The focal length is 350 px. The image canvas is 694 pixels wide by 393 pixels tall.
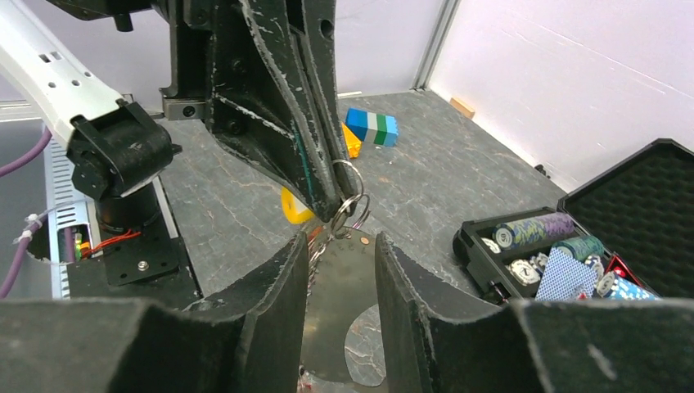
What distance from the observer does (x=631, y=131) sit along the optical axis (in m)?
0.627

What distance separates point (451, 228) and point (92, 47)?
0.639 metres

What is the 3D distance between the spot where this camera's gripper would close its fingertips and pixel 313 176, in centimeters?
2.9

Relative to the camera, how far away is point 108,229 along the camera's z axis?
0.409m

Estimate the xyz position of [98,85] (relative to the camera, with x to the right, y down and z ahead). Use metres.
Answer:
(-0.248, -0.112, 0.352)

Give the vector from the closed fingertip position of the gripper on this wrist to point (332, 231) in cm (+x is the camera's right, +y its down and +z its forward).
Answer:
(-0.4, -0.2, 0.3)

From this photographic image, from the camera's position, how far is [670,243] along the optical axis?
0.495m

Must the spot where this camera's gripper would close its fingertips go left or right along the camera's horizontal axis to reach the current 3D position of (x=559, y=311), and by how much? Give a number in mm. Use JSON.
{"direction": "right", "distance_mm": 22}

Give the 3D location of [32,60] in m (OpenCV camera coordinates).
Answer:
(-0.285, -0.124, 0.320)

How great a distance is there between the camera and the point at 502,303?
1.343ft

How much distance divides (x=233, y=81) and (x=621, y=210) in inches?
24.22

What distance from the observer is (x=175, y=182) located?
50.5 centimetres

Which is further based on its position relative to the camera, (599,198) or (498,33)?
(498,33)

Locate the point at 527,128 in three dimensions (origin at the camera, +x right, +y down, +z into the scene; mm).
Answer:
(406, -155, 784)

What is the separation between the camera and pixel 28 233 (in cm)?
38.7

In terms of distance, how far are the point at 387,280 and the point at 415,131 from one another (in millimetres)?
692

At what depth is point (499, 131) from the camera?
0.842 metres

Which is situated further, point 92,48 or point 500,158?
point 500,158

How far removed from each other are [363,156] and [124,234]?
39.6cm

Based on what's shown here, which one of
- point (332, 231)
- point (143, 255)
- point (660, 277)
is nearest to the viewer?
point (332, 231)

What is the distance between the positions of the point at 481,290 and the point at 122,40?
0.677 meters

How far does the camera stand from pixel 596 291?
45.4 cm

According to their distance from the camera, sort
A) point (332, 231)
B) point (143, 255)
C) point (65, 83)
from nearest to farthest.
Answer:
point (332, 231) < point (65, 83) < point (143, 255)

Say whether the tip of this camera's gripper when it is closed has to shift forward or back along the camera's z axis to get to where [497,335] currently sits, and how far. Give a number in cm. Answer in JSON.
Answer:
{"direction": "back", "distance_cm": 11.1}

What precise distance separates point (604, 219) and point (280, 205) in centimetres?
50.0

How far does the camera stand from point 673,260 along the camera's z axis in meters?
0.485

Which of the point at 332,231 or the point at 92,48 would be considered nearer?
the point at 332,231
